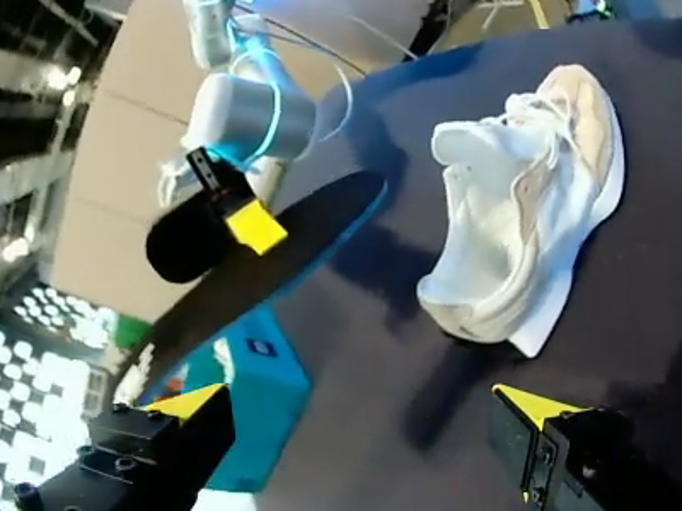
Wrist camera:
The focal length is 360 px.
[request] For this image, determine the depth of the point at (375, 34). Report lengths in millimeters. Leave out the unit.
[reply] 2113
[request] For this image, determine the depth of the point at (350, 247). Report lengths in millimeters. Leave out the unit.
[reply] 633
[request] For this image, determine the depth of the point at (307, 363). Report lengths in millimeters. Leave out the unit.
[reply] 623
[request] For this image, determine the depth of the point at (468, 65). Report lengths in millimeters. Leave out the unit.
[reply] 503
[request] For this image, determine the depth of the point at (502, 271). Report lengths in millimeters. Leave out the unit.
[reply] 296
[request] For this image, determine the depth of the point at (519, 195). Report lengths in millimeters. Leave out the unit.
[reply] 225
